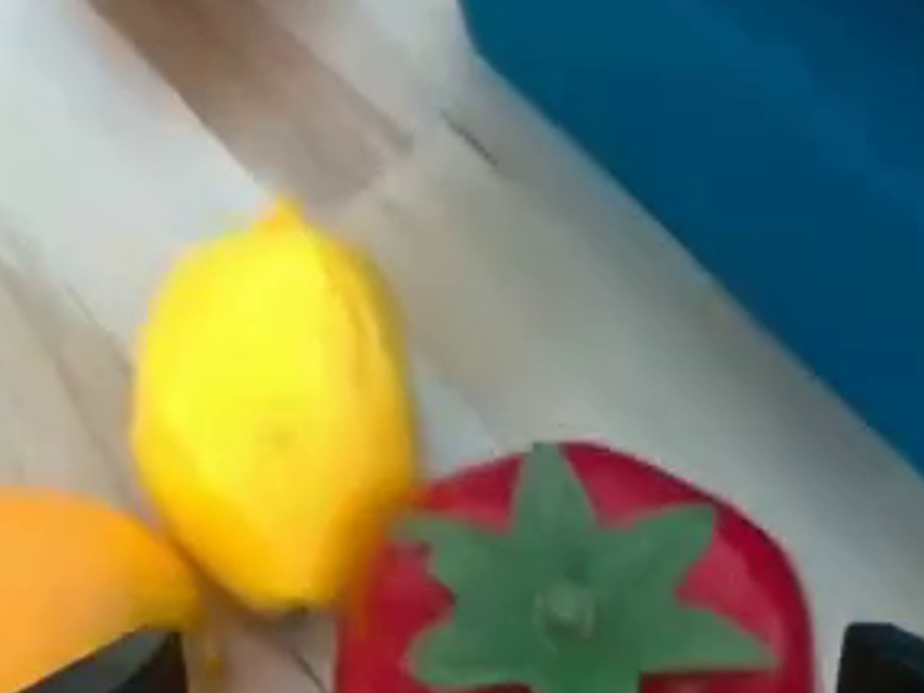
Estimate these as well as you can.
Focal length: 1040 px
Suppose the red tomato near (572, 678) and the lemon swapped spots. In the image, which side of the red tomato near (572, 678) would the lemon then be on: right or left?

Right

If the robot grabbed the red tomato near (572, 678) when it meant to grab the lemon, did it err to the left or right?

Right

Does a band rising from the image's bottom edge touch the lemon before it touches the red tomato near (572, 678)?

No

